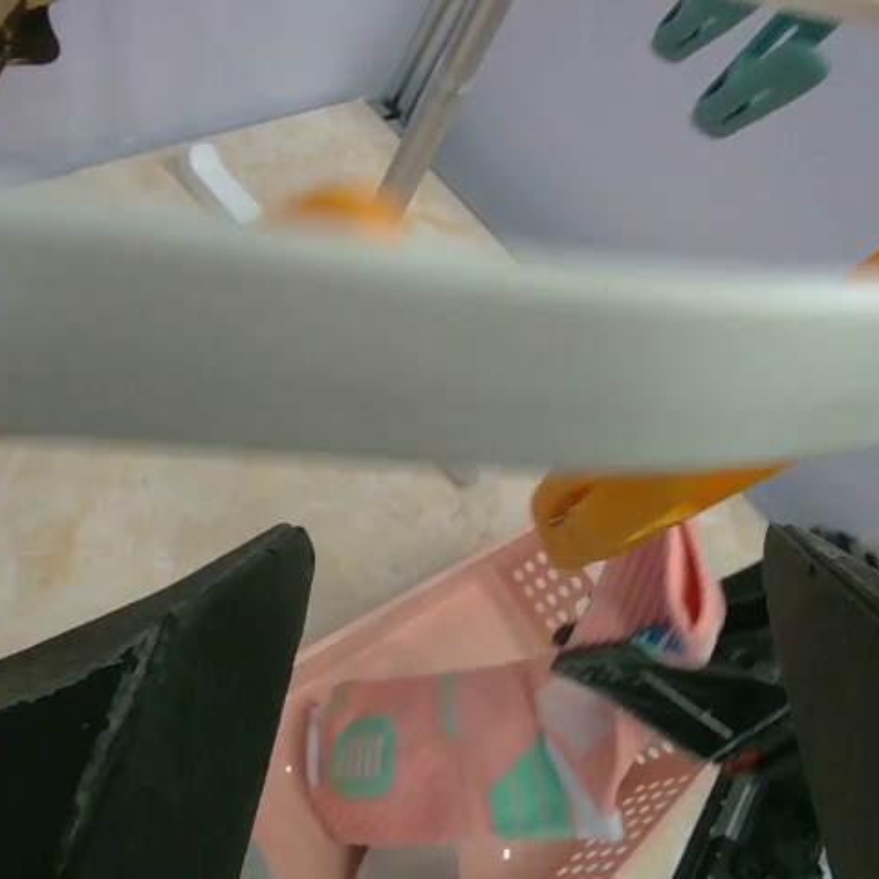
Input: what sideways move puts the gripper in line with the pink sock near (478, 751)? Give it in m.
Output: Maybe 0.027 m to the left.
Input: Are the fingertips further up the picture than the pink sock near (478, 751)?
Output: Yes.
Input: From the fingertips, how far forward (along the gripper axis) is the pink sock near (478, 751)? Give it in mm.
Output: It's 54 mm.
